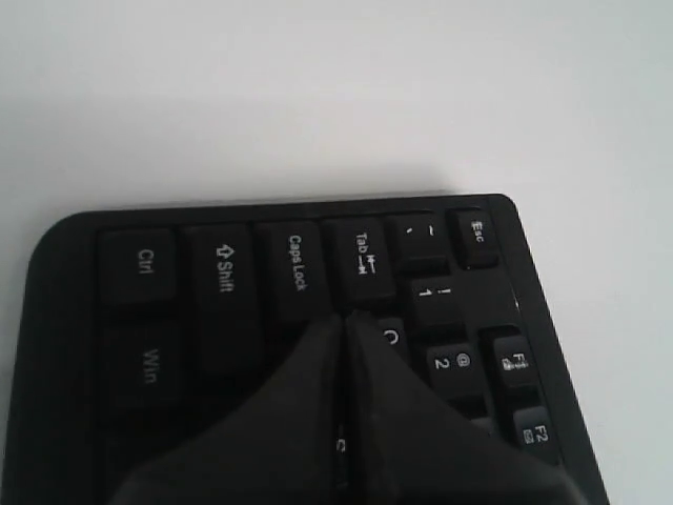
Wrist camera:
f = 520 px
**Question:** How far does point column 616, row 168 lie from the point of view of this shot in centimetres?
**Answer:** 21.4 cm

**Question:** nearer the camera? point column 498, row 56 or point column 461, row 325
**Answer:** Point column 461, row 325

**Question:** Which has more distance from the camera: point column 481, row 100 or point column 69, row 152?
**Answer:** Point column 481, row 100

